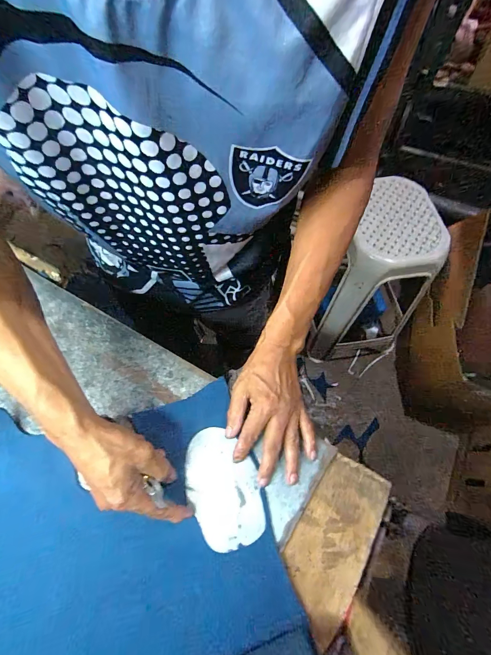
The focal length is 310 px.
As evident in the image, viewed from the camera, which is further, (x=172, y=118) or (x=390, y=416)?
(x=390, y=416)

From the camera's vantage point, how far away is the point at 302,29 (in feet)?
0.575

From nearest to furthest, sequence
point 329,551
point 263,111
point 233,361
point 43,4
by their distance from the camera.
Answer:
point 43,4
point 263,111
point 329,551
point 233,361

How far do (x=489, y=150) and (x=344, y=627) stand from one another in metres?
1.479

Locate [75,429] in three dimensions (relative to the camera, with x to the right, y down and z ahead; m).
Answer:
(-0.164, 0.098, 0.299)

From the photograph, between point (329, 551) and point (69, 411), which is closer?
point (69, 411)

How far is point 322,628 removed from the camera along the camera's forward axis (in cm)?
32.1

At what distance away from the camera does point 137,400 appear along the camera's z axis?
1.351ft

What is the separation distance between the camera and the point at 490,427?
3.349 ft

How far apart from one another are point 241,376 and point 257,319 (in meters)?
0.354

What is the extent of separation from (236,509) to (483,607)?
3.612ft

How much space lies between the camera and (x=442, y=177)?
122.9 centimetres

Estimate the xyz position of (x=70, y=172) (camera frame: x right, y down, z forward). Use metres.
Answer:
(-0.149, -0.132, 0.264)

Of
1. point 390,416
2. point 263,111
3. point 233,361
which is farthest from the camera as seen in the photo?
point 390,416

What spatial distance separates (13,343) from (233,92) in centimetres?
27.8

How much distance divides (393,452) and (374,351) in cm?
40.4

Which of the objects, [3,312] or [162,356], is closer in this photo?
[3,312]

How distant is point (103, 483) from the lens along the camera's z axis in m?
0.305

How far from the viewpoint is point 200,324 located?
0.781 meters

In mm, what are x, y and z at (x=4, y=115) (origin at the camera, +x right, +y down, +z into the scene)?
(-159, -140, 205)

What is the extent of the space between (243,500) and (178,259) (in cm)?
29.5

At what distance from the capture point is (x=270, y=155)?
25.3 cm

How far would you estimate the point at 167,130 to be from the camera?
0.736 ft
